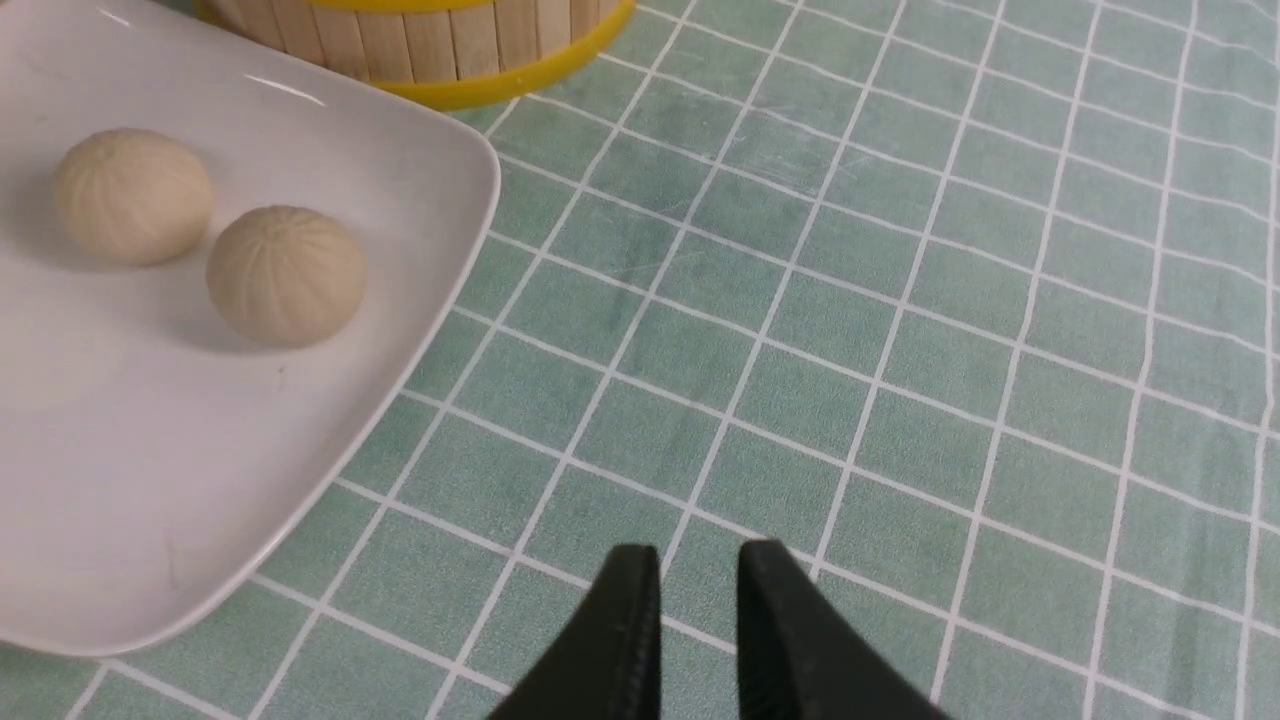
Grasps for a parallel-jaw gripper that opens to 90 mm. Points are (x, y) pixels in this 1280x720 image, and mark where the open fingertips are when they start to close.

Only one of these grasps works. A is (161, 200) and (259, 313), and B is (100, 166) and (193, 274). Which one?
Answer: B

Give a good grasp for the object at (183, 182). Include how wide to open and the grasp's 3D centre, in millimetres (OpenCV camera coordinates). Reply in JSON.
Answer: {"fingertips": [[86, 296], [213, 145]], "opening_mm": 81, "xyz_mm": [-195, -62, 351]}

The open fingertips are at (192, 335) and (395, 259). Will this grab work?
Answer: Yes

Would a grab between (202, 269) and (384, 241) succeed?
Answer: Yes

